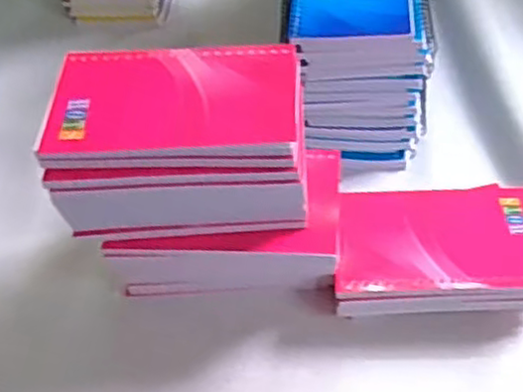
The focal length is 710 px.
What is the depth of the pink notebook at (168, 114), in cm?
38.8
